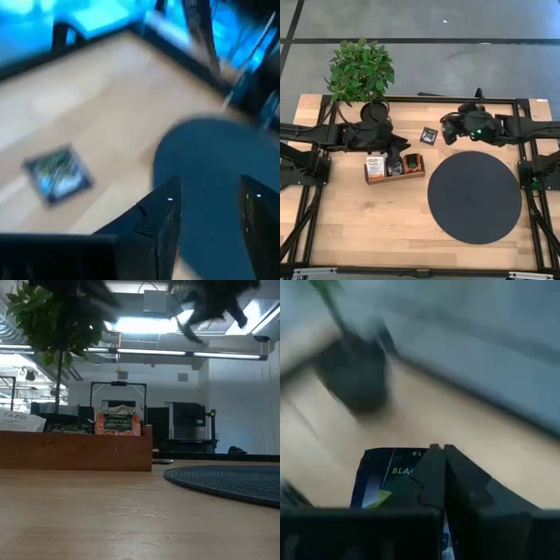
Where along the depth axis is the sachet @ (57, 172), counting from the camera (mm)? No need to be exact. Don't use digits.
Three hundred sixty-five millimetres
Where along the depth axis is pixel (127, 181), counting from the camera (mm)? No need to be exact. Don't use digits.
Three hundred eighty-nine millimetres
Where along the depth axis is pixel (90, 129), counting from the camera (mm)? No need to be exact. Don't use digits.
Four hundred thirty-three millimetres
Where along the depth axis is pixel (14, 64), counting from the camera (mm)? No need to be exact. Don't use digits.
Four hundred fifty-five millimetres
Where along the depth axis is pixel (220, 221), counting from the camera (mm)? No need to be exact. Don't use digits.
Three hundred eighty-five millimetres
